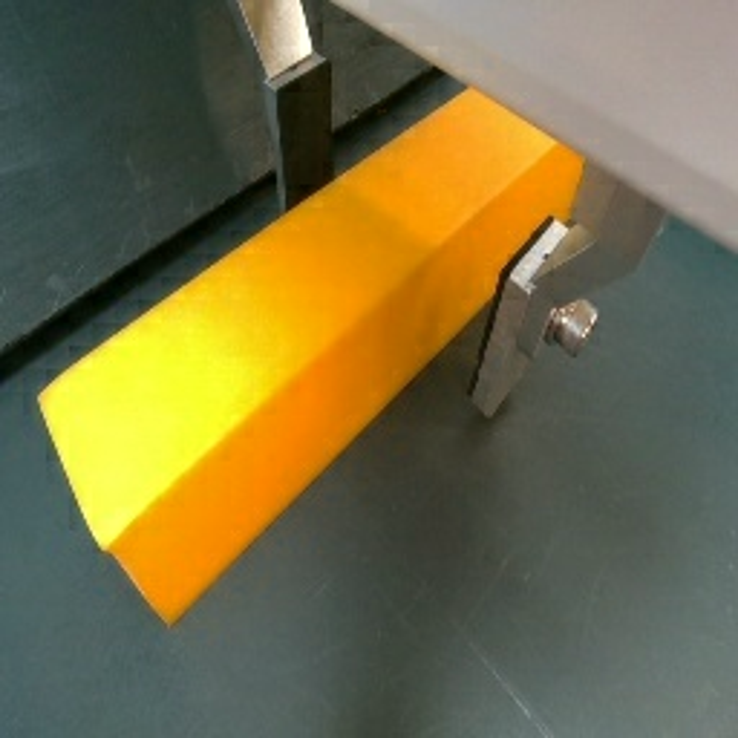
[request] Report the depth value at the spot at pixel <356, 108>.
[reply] 20.7 cm
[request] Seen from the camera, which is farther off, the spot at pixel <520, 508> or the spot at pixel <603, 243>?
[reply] the spot at pixel <520, 508>
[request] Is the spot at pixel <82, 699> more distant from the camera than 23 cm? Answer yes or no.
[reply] no
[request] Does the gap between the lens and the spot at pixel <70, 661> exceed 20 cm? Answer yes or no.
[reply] no
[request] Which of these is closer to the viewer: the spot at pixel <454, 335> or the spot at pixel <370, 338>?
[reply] the spot at pixel <370, 338>
